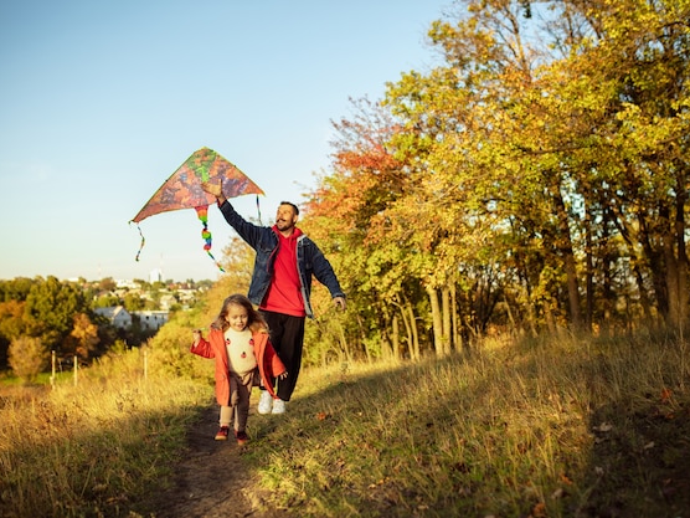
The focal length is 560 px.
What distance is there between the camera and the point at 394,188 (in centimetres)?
1851

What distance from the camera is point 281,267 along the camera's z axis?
6652 millimetres

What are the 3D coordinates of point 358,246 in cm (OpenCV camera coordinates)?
(48, -45, 2035)

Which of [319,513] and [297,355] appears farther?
[297,355]

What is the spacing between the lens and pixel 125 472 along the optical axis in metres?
5.04

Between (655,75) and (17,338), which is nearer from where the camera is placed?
(655,75)

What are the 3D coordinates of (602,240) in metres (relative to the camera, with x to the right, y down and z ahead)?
(8.31, -0.60, 17.83)

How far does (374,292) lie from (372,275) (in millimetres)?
4730

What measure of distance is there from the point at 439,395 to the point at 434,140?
1123 cm

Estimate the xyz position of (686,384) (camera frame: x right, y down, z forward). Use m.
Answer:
(3.13, 1.15, 5.03)

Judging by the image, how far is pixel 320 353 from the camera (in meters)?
30.1

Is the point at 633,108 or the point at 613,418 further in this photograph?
the point at 633,108

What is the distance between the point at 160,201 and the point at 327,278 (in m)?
2.30

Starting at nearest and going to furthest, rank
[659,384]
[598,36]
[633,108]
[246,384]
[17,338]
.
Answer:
[659,384] < [246,384] < [633,108] < [598,36] < [17,338]

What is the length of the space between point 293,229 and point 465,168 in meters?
7.20

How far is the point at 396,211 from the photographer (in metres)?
14.5

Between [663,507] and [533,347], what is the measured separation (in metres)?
7.11

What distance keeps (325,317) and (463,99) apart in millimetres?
13758

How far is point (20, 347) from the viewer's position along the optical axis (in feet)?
208

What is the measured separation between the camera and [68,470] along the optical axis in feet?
16.5

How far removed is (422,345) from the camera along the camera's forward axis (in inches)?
1202

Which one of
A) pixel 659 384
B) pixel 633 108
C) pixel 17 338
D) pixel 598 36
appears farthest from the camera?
pixel 17 338

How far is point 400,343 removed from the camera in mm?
30804
